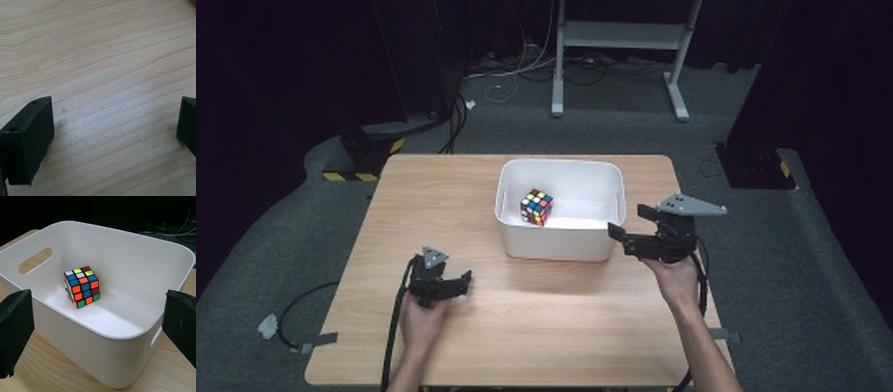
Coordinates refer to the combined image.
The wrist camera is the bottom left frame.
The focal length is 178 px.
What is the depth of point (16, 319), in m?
0.077
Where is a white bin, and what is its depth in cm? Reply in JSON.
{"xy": [139, 248], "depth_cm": 29.1}
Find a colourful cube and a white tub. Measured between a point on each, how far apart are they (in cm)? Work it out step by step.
Colourful cube: at (82, 286), depth ≈ 34.2 cm
White tub: at (172, 248), depth ≈ 25.3 cm
Difference in the image plane ≈ 13.9 cm
Depth difference = 34.2 - 25.3 = 8.9 cm
Distance = √(difference in the image plane² + depth difference²) = √(13.9² + 8.9²) = 16.5 cm
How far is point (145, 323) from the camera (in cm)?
32.8
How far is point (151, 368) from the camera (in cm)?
27.1
